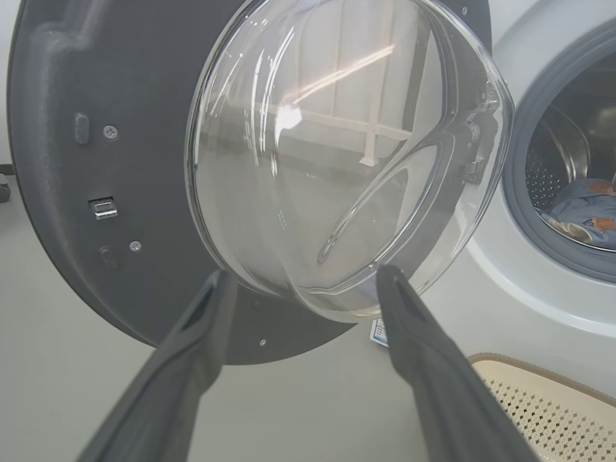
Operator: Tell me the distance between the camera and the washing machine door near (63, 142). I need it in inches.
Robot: 7.3 inches
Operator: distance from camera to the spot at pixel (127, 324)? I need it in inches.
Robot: 10.1 inches
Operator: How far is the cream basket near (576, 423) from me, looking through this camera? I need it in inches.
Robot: 19.9 inches
